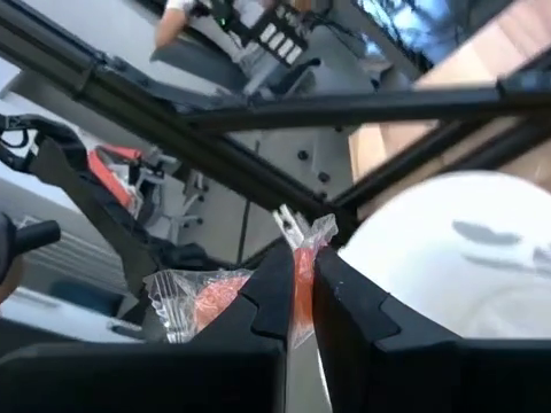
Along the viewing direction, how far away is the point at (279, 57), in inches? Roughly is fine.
57 inches.
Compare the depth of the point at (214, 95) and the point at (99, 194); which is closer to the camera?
The point at (214, 95).
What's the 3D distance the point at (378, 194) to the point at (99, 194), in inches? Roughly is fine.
17 inches.
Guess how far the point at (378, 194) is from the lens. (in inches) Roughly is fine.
16 inches.
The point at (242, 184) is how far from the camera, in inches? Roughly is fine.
14 inches.
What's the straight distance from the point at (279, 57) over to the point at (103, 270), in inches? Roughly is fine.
120 inches.
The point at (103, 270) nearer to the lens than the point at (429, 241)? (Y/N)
N.
